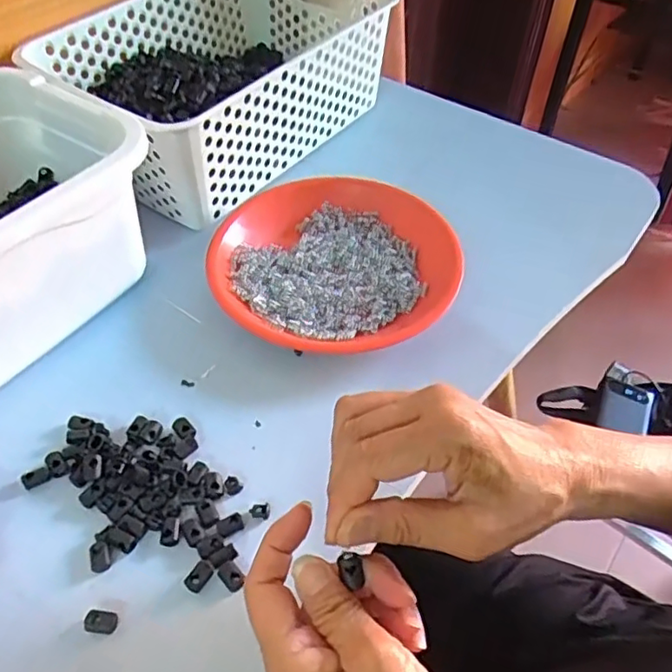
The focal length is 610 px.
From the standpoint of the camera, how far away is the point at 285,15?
2.169 feet

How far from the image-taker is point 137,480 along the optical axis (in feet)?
1.211

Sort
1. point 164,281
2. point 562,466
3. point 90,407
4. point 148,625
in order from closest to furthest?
point 562,466 < point 148,625 < point 90,407 < point 164,281

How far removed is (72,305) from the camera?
44.1 centimetres

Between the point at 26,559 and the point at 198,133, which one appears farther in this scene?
the point at 198,133

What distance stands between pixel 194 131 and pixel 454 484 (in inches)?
12.53

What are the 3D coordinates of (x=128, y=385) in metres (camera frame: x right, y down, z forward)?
(-0.145, 0.034, 0.427)

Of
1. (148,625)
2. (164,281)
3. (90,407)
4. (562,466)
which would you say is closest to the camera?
(562,466)

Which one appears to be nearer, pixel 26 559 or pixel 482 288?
pixel 26 559

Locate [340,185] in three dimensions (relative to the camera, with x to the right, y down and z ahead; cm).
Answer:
(0.4, -13.2, 53.2)

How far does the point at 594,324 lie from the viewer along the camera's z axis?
55.31 inches

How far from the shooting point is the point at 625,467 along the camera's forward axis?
305 mm

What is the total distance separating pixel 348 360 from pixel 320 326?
0.044 meters

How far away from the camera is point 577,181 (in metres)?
0.612

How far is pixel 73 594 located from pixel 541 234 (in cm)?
57.1

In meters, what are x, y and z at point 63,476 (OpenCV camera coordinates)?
(-0.167, 0.086, 0.374)

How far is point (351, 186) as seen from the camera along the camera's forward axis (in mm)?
531

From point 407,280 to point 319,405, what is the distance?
0.134 meters

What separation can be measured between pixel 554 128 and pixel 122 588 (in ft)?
5.914

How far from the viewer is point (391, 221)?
524mm

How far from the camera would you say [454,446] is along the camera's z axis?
26.1 centimetres

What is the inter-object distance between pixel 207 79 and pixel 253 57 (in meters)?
0.167

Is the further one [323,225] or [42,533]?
[323,225]
